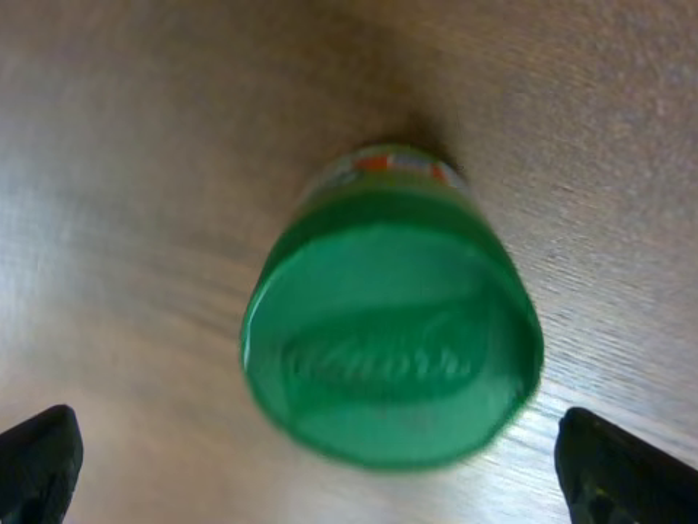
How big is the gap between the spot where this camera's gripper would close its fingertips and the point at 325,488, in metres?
0.17

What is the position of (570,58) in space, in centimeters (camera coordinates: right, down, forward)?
(7.0, -6.4, 15.3)

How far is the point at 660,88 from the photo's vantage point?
156mm

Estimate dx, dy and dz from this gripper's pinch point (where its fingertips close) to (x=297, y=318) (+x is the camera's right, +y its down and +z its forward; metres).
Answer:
(-0.004, -0.023, 0.006)

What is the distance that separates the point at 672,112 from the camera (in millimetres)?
159

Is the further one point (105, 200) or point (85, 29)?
point (105, 200)

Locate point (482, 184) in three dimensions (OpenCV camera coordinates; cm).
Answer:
(4.7, -2.8, 17.1)

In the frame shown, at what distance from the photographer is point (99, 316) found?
20.5cm

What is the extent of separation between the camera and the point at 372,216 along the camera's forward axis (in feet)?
0.32

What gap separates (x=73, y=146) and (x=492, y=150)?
0.16 m

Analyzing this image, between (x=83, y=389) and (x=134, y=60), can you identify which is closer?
(x=134, y=60)

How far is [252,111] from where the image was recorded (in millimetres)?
165

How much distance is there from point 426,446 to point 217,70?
135mm

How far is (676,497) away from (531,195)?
0.394 feet

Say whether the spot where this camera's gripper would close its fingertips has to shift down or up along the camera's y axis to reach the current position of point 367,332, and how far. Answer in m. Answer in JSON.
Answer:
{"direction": "up", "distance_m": 0.020}

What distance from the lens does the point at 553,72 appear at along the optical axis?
0.15 meters

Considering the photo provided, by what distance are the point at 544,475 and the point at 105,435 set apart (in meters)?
0.22

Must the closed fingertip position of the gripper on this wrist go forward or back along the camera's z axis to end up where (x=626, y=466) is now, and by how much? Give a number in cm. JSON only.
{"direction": "back", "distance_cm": 1.7}

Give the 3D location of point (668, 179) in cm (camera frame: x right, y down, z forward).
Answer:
(10.8, -2.8, 16.7)

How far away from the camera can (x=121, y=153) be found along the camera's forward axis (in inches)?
6.82

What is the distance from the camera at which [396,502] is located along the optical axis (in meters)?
0.24

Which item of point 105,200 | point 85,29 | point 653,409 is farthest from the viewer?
point 653,409

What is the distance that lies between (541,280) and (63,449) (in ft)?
0.54

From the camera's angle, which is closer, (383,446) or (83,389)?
(383,446)

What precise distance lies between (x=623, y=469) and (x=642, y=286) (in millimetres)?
127

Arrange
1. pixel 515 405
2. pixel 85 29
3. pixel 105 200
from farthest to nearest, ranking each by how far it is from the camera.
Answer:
pixel 105 200 > pixel 85 29 > pixel 515 405

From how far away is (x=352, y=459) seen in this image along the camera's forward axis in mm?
116
